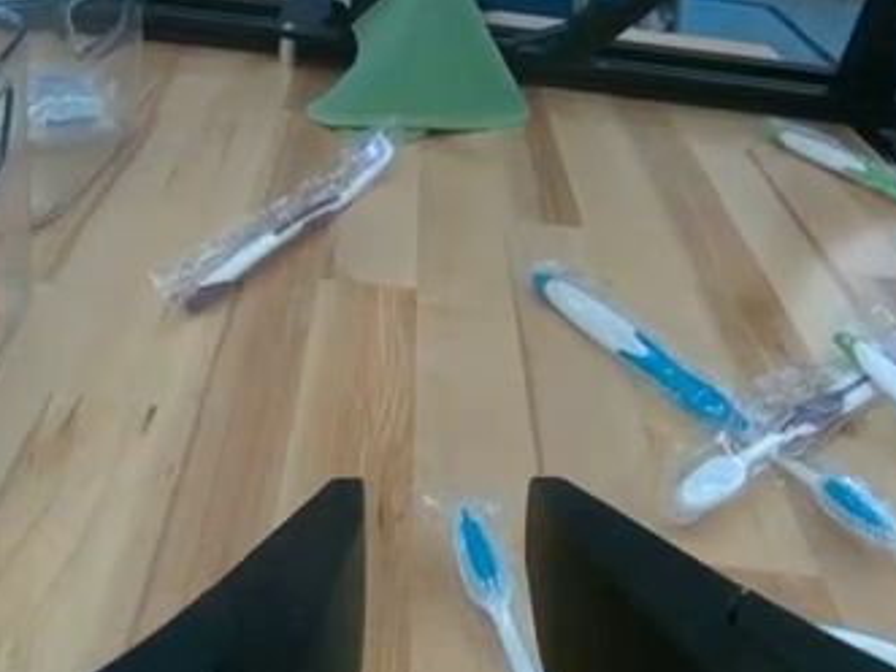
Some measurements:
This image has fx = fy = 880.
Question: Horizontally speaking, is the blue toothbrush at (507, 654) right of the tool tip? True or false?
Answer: true

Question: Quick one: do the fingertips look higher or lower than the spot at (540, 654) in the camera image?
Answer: higher

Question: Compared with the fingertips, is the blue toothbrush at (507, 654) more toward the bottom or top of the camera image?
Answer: bottom

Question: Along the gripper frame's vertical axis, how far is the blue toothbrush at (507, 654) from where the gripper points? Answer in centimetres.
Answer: down: 11

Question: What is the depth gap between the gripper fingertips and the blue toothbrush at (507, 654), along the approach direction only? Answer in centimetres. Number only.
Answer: 11

